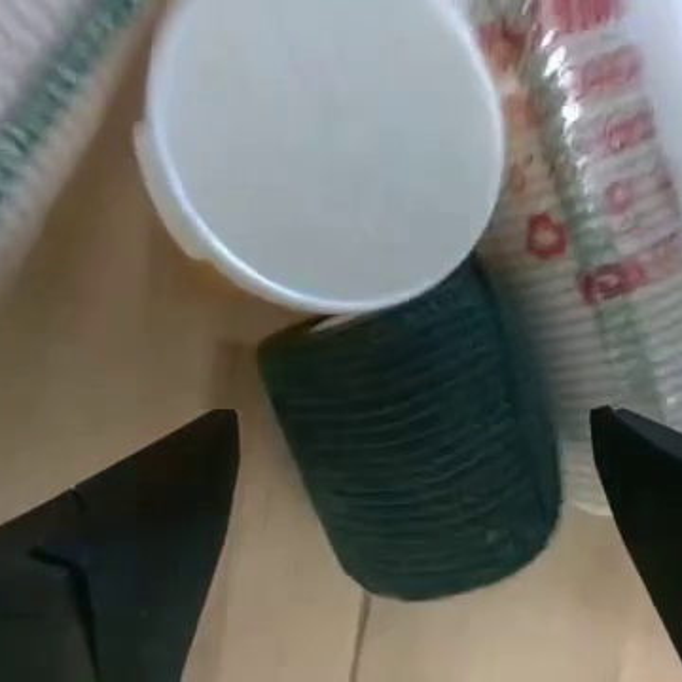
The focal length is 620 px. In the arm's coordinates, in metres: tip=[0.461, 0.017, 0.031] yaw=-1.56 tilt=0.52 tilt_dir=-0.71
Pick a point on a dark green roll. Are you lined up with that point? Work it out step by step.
Dark green roll: pixel (417, 472)
Where the gripper would land: (436, 442)
Error right in the image ~ -0.006 m
Error up in the image ~ -0.005 m
Image right, in the arm's axes = (cos(yaw), sin(yaw)) = (cos(-1.56), sin(-1.56)) = (0.011, -1.000)
Image up, in the arm's axes = (-sin(yaw), cos(yaw)) = (1.000, 0.011)
Move = error right * image right + error up * image up = -0.006 * (0.011, -1.000) + (-0.005) * (1.000, 0.011) = (-0.005, 0.006) m
Target = tip + move = (0.461, 0.017) + (-0.005, 0.006) = (0.456, 0.023) m
Length of the move = sqrt((-0.005)**2 + 0.006**2) = 0.008 m
Lined up (within 0.02 m)? 0.008 < 0.02, so yes
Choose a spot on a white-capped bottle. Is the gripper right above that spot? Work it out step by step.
White-capped bottle: pixel (323, 154)
Where the gripper would land: (436, 442)
Error right in the image ~ -0.030 m
Error up in the image ~ 0.038 m
Image right, in the arm's axes = (cos(yaw), sin(yaw)) = (cos(-1.56), sin(-1.56)) = (0.011, -1.000)
Image up, in the arm's axes = (-sin(yaw), cos(yaw)) = (1.000, 0.011)
Move = error right * image right + error up * image up = -0.030 * (0.011, -1.000) + 0.038 * (1.000, 0.011) = (0.038, 0.030) m
Target = tip + move = (0.461, 0.017) + (0.038, 0.030) = (0.499, 0.047) m
Length of the move = sqrt(0.038**2 + 0.030**2) = 0.048 m
Lined up (within 0.02 m)? 0.048 >= 0.02, so no
